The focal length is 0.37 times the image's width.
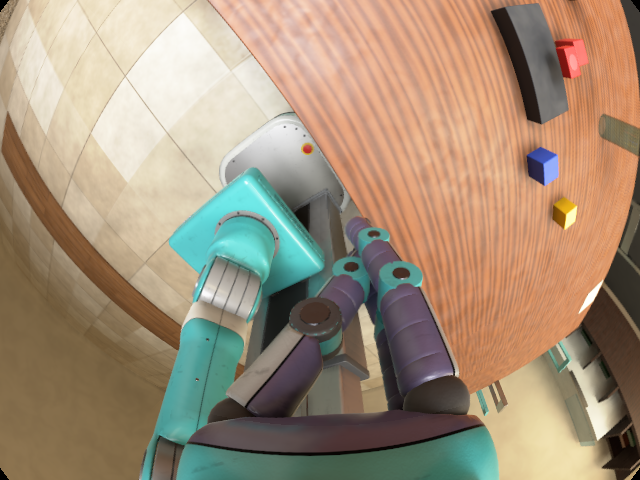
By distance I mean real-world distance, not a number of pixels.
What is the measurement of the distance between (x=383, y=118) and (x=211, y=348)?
0.349 meters

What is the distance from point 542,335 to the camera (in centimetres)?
71.0

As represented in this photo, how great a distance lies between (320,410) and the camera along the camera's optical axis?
306 millimetres

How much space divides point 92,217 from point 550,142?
2295 mm

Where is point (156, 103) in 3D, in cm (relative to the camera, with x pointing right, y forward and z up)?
(-81.8, 84.7, 68.3)

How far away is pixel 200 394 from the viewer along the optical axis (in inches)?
7.31

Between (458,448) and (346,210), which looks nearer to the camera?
(458,448)

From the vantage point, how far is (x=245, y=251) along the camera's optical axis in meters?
0.406

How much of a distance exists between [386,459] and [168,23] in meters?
1.415

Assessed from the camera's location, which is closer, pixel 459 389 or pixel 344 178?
pixel 459 389

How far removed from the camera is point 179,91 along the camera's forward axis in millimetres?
834

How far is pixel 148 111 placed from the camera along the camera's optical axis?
862 mm

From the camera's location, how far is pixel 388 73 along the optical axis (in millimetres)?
226

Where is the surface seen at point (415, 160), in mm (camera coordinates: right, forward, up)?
(129, 290, 107)

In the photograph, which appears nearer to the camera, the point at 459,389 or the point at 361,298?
the point at 459,389

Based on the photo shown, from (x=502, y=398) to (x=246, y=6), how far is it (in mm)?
1852

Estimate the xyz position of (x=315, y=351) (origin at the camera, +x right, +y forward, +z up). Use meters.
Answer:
(-0.001, 0.064, -0.033)

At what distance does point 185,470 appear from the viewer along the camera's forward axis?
0.082ft

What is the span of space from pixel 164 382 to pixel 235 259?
4377 mm

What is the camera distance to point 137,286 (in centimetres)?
156.7

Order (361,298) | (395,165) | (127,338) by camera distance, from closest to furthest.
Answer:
(361,298), (395,165), (127,338)

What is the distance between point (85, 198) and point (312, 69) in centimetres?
188.7

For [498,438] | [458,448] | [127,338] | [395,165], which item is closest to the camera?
[458,448]
